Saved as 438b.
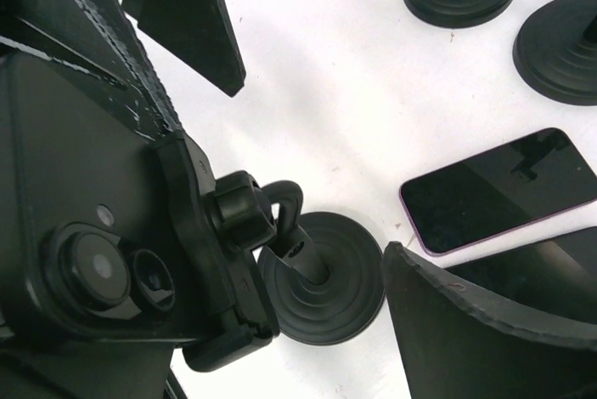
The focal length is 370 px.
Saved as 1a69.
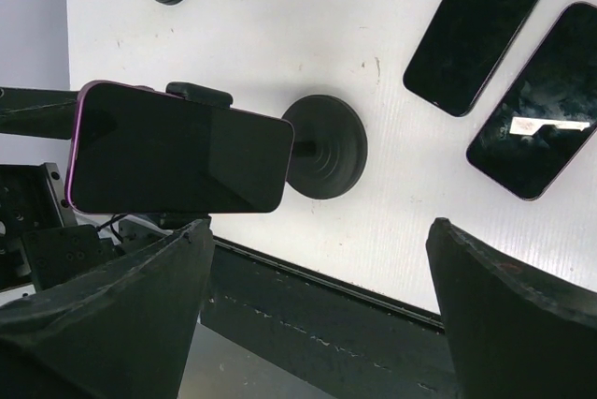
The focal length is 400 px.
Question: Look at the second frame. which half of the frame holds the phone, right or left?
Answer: left

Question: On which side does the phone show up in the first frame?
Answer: right

